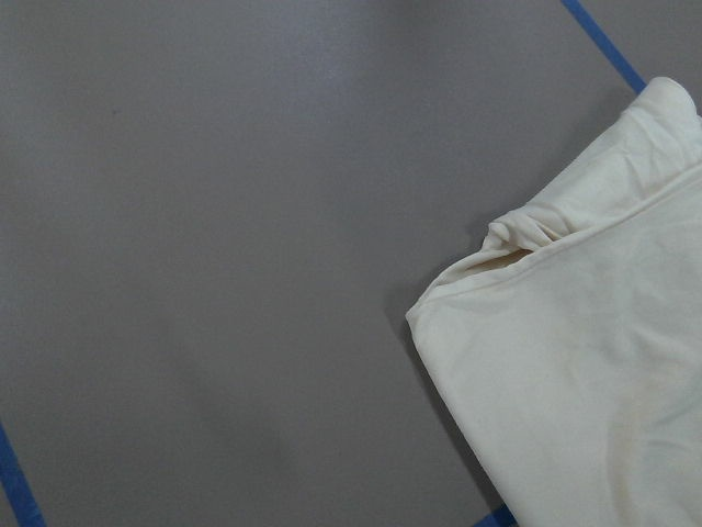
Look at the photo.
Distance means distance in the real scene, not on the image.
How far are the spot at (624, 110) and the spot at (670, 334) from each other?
The distance is about 13.3 cm.
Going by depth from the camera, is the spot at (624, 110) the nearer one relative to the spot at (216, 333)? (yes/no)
No.
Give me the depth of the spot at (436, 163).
The depth is 28.7 cm.
